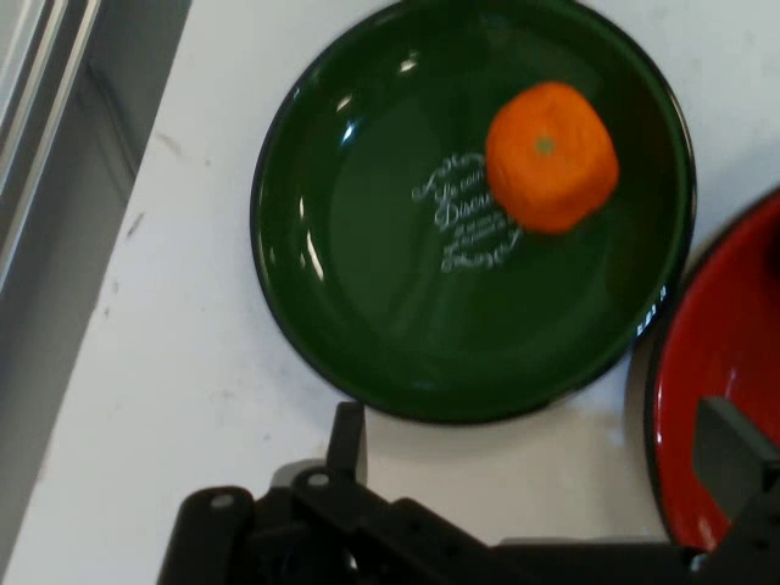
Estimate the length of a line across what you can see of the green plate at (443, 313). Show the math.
Physical size ≈ 22.3 cm
Edge pixels: (251, 211), (692, 211)
Apparent size = 692 − 251 = 441 px
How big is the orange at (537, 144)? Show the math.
Physical size ≈ 6.6 cm
Edge pixels: (508, 103), (588, 214)
Apparent size = √((588 − 508)² + (214 − 103)²) = 137 px
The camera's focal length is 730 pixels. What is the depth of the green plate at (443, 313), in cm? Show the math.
Distance = focal length × physical size / apparent size = 730 × 22.3 / 441 = 36.9 cm
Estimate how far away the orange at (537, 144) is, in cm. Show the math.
Distance = focal length × physical size / apparent size = 730 × 6.6 / 137 = 35.2 cm
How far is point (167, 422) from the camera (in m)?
0.43
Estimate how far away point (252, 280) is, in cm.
42.9
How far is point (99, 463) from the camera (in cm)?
43.6
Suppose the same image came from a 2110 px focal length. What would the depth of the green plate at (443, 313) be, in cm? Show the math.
Distance = focal length × physical size / apparent size = 2110 × 22.3 / 441 = 106.7 cm
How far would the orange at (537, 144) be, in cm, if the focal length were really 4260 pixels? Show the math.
Distance = focal length × physical size / apparent size = 4260 × 6.6 / 137 = 205.2 cm
